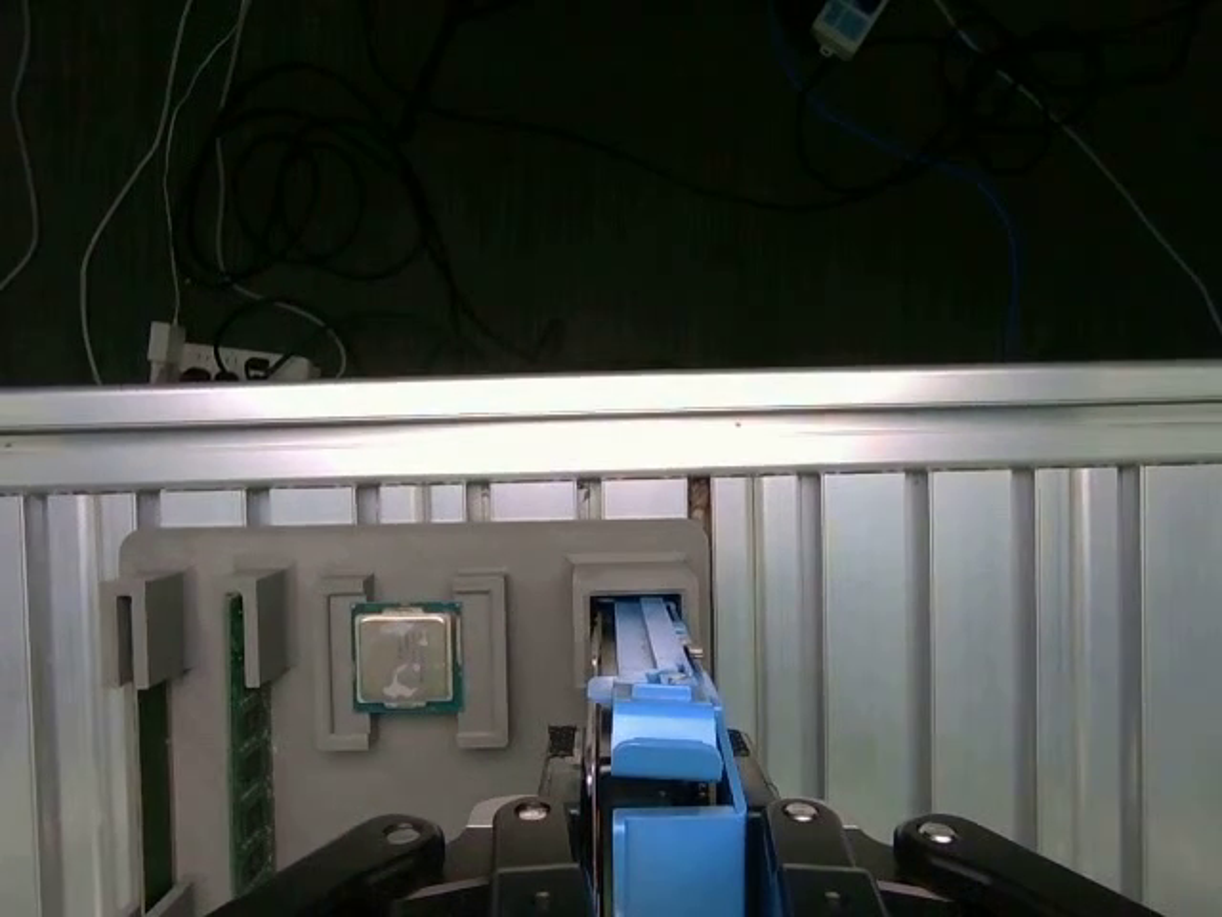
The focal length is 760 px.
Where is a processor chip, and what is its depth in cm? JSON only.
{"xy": [405, 644], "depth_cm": 25.2}
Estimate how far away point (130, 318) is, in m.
1.095
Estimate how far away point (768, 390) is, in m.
0.273
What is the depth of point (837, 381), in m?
0.274
